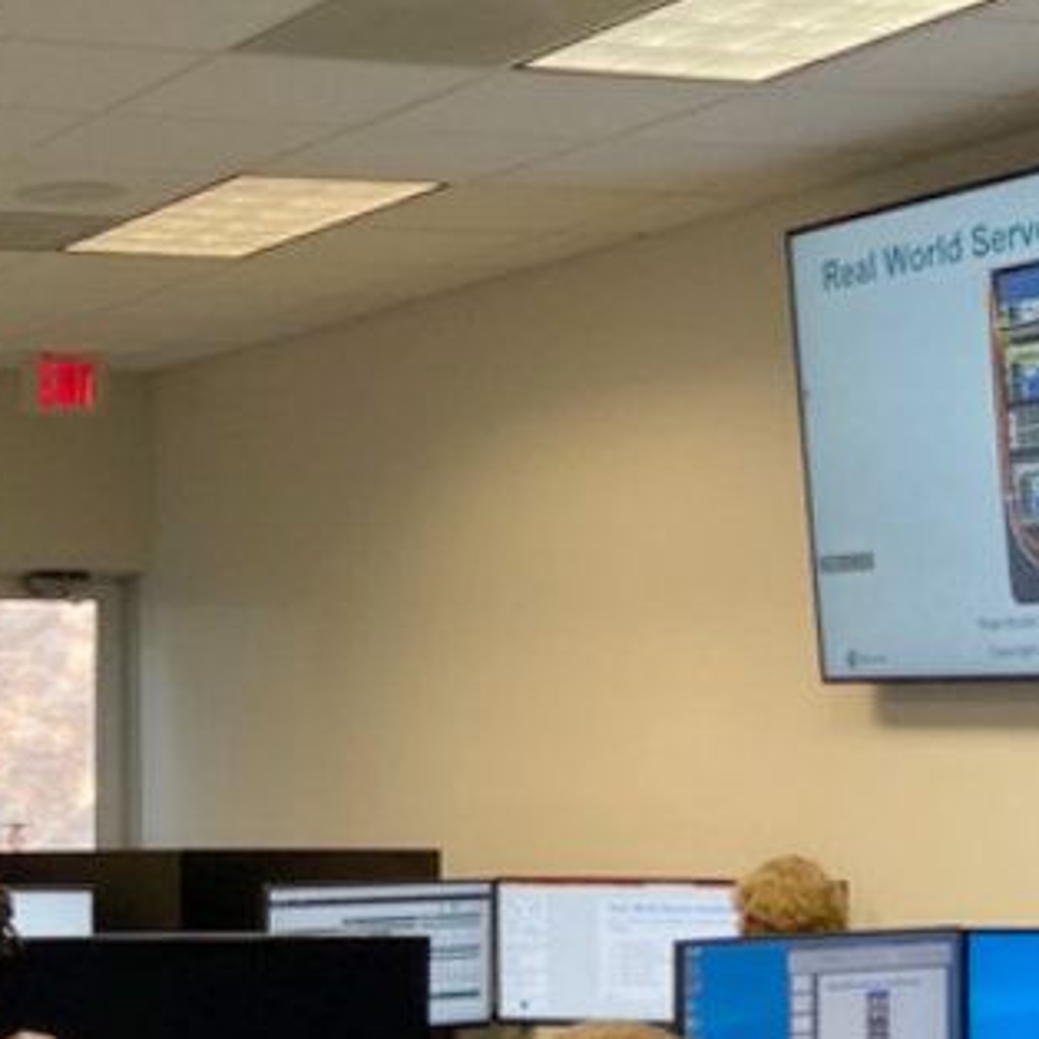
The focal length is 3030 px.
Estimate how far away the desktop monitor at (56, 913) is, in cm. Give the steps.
Edge pixels: (11, 913), (94, 913)
Real size ≈ 18.7 cm
Apparent size = 94 − 11 = 83 px
Distance = focal length × real size ÷ apparent size = 3030 × 18.7 ÷ 83 = 682.7 cm
